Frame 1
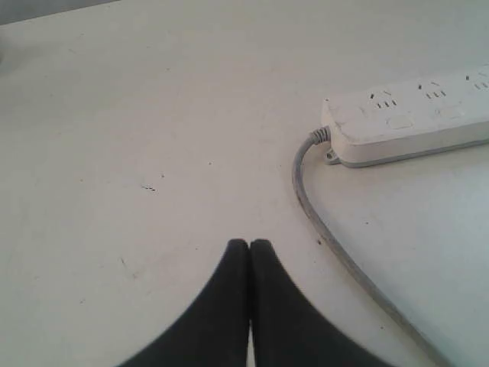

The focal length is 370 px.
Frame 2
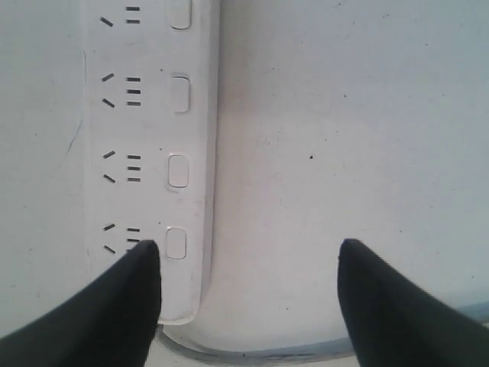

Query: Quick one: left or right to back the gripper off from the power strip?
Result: right
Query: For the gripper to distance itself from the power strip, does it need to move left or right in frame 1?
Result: left
